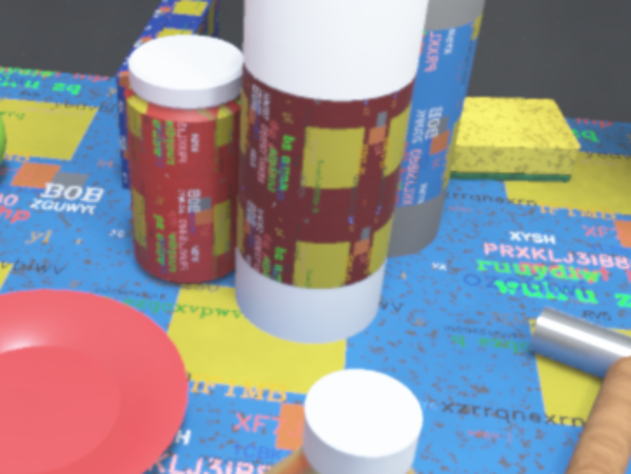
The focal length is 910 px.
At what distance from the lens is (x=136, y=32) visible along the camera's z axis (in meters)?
0.851

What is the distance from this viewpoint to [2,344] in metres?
0.493

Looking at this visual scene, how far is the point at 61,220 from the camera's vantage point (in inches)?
23.70

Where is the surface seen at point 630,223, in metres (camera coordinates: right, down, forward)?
(0.216, -0.009, 0.651)

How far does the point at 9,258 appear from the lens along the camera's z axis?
56.4 cm

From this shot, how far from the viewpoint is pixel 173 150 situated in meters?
0.496

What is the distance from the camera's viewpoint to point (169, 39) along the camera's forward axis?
1.712 ft

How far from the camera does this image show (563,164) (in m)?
0.679

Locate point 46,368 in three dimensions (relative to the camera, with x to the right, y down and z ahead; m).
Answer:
(-0.146, 0.071, 0.484)

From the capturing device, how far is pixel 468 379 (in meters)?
0.512

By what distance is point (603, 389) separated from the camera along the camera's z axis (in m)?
0.485
